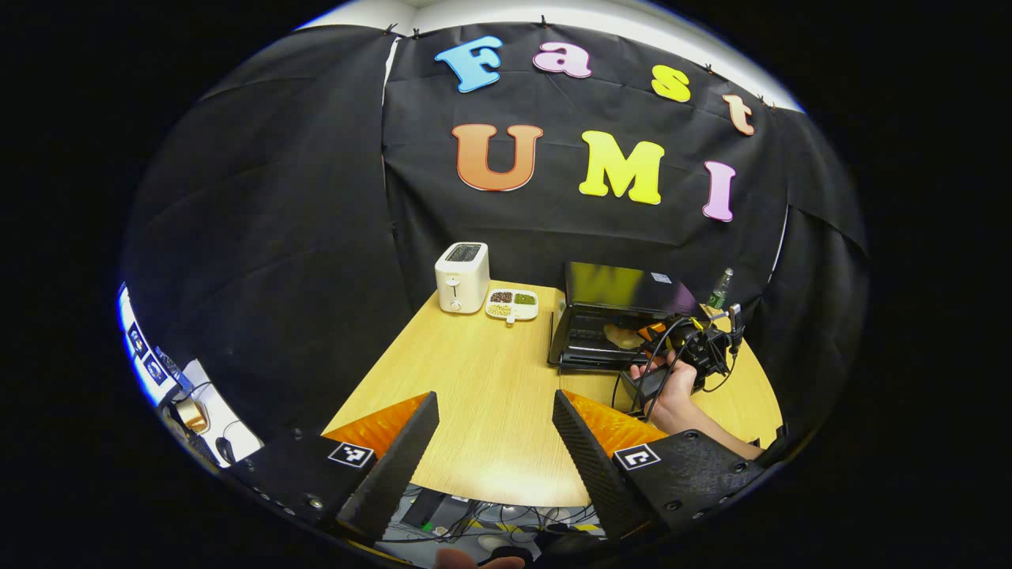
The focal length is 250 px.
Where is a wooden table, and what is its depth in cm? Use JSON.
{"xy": [482, 379], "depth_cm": 47.5}
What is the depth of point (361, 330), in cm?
80.1
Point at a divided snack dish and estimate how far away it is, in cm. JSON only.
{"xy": [511, 305], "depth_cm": 69.4}
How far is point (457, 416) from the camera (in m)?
0.390
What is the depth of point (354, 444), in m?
0.074
